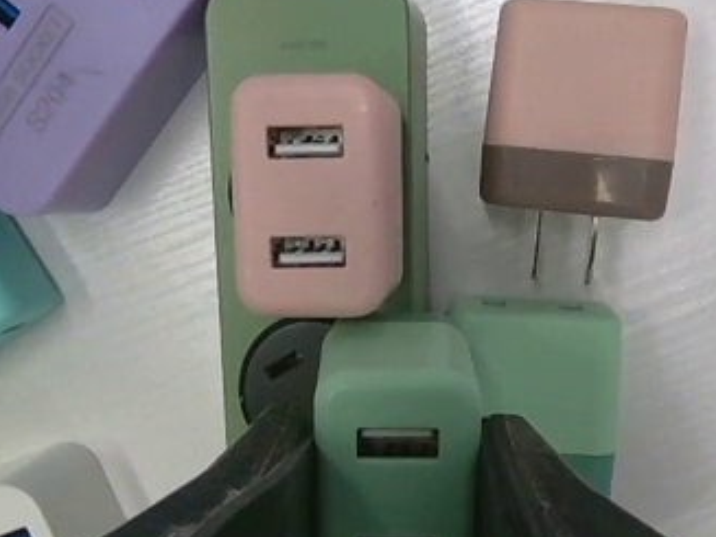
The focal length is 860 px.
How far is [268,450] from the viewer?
12.5cm

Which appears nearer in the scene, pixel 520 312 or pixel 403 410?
pixel 403 410

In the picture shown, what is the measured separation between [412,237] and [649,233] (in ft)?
0.205

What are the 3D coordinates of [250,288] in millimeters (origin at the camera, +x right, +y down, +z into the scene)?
(-18, 3, 146)

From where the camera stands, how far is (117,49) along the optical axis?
19.5 cm

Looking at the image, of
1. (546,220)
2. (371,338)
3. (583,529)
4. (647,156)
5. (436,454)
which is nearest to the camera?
(583,529)

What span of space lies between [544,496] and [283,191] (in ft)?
0.221

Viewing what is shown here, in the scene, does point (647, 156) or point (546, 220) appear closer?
point (647, 156)

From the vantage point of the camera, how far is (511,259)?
213mm

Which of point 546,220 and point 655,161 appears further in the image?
point 546,220

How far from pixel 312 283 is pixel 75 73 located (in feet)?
0.294

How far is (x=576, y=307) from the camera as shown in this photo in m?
0.194

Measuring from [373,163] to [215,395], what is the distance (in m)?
0.113

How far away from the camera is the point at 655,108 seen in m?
0.179

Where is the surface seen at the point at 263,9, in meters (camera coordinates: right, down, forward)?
(-0.020, -0.055, 0.190)

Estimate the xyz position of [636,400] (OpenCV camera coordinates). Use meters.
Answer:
(0.071, 0.033, 0.213)

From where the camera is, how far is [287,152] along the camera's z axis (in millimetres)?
143

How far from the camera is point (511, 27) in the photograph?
0.607 ft

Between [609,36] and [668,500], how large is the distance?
0.383 feet

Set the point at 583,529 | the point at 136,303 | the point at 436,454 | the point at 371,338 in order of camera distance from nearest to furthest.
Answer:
the point at 583,529
the point at 436,454
the point at 371,338
the point at 136,303

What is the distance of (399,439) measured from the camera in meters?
0.130

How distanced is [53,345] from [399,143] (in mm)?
136

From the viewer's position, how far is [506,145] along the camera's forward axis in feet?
0.607
